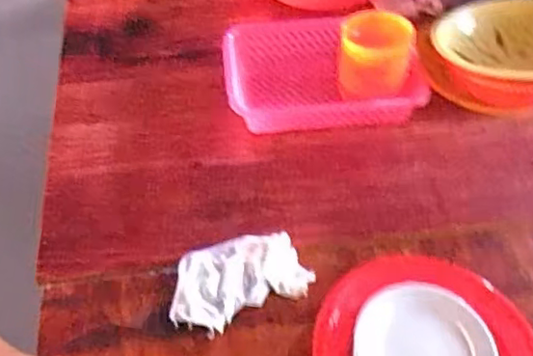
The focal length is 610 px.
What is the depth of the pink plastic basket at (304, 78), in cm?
102.9
